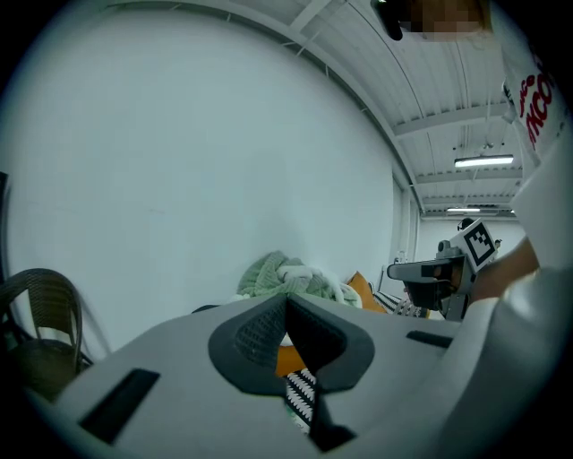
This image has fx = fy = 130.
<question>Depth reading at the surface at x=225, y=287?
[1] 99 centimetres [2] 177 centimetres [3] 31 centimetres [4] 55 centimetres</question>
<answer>[4]</answer>
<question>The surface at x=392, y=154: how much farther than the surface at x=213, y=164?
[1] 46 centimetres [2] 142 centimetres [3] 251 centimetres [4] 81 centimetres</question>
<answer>[2]</answer>
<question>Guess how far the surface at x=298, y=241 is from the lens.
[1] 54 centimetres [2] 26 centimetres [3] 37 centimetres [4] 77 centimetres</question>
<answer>[4]</answer>
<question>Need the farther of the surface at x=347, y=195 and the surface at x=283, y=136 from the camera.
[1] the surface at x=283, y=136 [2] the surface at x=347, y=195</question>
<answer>[2]</answer>
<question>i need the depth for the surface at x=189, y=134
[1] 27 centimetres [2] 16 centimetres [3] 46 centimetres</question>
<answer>[3]</answer>
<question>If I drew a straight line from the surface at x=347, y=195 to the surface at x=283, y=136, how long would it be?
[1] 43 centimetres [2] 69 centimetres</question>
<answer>[2]</answer>
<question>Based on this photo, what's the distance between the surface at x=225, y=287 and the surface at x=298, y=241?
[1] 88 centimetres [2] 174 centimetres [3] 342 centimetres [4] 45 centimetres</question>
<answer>[4]</answer>
